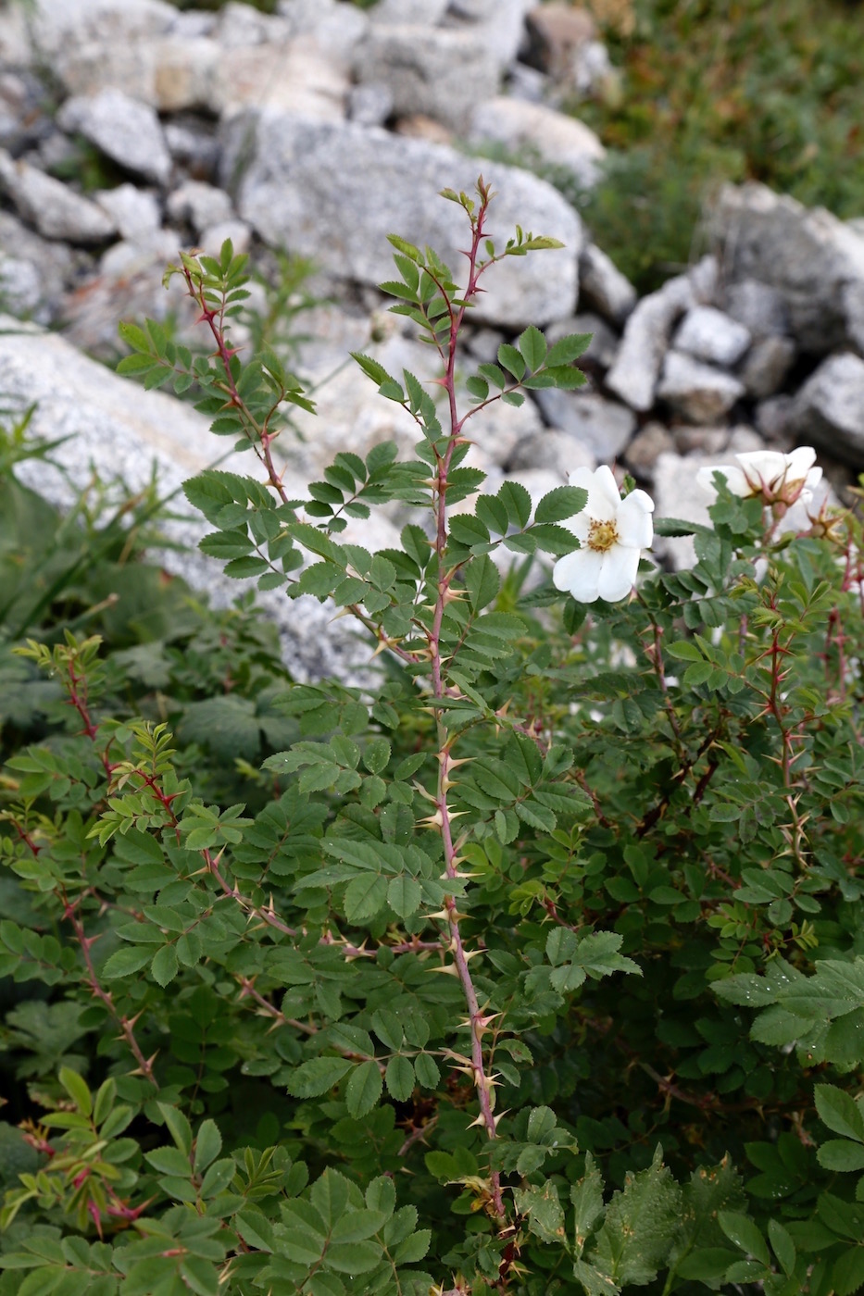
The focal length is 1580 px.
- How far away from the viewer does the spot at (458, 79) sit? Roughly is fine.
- About 219 centimeters from the camera.
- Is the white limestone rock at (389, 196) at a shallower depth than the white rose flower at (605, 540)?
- No.
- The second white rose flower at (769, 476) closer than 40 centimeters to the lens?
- No.
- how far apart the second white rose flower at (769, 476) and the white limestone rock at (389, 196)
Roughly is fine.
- I get 139 centimeters.
